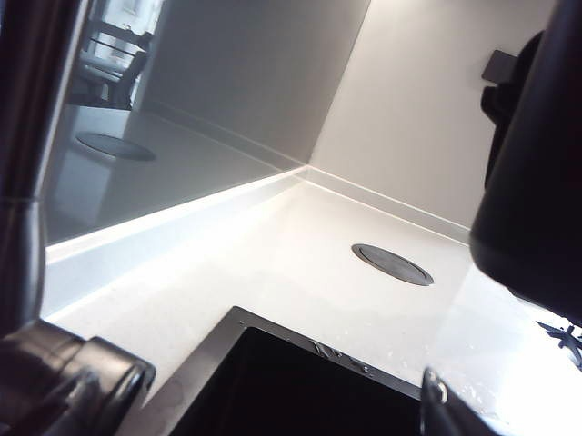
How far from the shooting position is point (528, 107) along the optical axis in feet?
0.399

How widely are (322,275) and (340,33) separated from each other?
2.354ft

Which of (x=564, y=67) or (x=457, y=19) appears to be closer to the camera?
(x=564, y=67)

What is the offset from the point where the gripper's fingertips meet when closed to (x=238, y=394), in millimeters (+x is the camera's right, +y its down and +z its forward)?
(-48, 131, 302)

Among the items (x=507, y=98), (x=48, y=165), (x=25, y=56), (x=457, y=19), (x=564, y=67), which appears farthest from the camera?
(x=457, y=19)

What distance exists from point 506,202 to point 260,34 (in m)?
0.549

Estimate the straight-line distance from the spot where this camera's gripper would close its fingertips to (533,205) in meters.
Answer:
0.089

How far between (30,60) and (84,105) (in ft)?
0.645

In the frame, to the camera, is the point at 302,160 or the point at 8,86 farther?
the point at 302,160

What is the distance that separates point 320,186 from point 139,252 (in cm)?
94.7

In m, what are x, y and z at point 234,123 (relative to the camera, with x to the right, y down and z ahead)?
(-0.097, -0.145, 0.623)

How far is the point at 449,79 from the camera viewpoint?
118.9 centimetres

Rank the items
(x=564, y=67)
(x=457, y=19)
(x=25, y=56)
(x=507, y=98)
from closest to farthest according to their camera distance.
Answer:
(x=564, y=67) → (x=25, y=56) → (x=507, y=98) → (x=457, y=19)

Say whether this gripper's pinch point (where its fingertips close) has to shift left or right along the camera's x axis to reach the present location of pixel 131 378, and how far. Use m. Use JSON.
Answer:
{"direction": "left", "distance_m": 0.056}

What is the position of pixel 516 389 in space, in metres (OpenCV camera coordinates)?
(0.255, 0.200, 0.486)

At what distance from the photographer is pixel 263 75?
0.661 meters

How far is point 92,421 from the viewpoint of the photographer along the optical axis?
0.086m

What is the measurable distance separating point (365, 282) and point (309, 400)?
0.916 ft

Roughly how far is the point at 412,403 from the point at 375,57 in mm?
1074

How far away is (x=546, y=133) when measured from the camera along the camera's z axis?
0.115 metres

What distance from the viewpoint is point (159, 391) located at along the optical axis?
0.280 m

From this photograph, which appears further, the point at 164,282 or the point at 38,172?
the point at 164,282

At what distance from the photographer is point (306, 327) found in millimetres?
446

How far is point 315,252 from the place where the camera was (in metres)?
0.698

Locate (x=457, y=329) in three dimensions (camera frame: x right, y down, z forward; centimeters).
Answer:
(23.0, 16.0, 60.0)

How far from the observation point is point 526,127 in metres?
0.120

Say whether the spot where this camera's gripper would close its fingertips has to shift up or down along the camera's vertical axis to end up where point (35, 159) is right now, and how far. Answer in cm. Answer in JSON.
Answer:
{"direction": "up", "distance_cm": 6.0}
